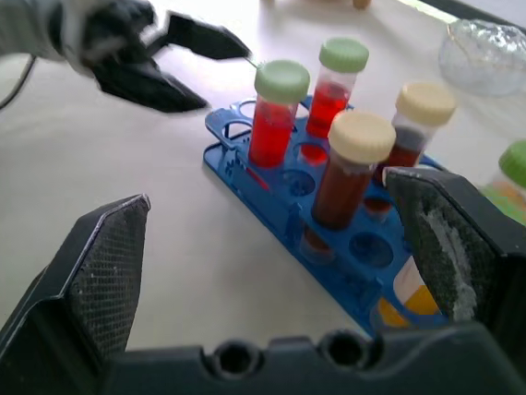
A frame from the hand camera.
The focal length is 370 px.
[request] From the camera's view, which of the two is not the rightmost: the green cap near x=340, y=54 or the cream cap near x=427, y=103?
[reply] the green cap
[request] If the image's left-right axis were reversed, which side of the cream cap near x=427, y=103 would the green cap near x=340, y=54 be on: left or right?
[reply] right
